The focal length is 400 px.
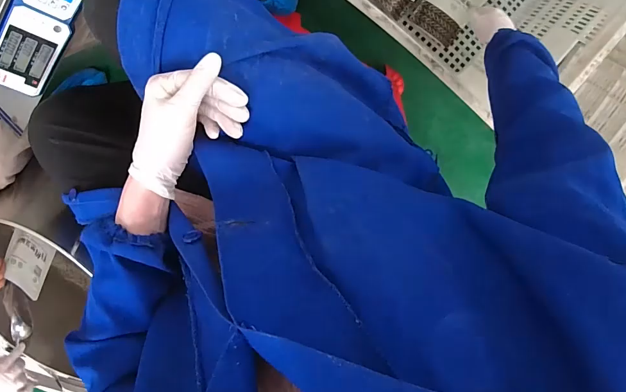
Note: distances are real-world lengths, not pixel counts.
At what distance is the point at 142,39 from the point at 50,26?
26.7 centimetres

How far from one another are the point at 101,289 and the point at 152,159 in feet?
0.474

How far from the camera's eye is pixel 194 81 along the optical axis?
0.317 meters

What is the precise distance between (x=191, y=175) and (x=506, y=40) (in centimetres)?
45.7

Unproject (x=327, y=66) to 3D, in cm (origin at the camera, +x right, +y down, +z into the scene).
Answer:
(1.6, -13.8, 40.5)

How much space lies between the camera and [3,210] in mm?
552

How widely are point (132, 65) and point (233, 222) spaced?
19.6 centimetres

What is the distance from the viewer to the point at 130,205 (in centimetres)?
34.3

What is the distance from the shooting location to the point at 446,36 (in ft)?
2.658

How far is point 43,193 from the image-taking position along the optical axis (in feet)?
2.057

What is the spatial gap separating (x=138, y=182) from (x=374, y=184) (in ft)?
0.719

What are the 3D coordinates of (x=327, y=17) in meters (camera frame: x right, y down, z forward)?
(0.038, -0.456, 0.934)

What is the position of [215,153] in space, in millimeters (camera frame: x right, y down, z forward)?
(-96, -41, 379)

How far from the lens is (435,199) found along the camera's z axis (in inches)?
13.17

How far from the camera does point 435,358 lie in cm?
21.1

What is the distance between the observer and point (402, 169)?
0.393m

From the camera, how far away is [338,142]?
38.4cm
